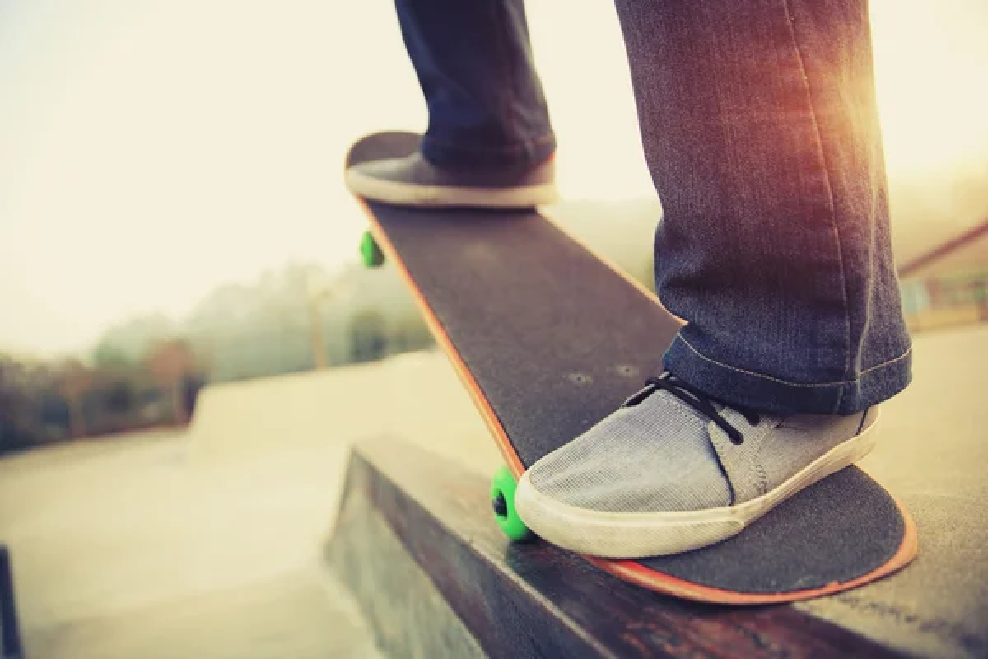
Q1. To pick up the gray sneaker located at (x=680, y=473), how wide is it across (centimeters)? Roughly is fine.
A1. 12 centimeters

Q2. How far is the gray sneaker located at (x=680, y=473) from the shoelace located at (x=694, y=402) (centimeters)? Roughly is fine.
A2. 6 centimeters

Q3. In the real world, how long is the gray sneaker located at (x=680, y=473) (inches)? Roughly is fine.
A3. 10 inches

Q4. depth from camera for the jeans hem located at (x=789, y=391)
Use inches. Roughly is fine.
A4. 19 inches

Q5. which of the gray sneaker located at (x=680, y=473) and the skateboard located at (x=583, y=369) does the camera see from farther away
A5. The skateboard

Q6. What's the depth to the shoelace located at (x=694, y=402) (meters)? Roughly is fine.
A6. 0.51 meters

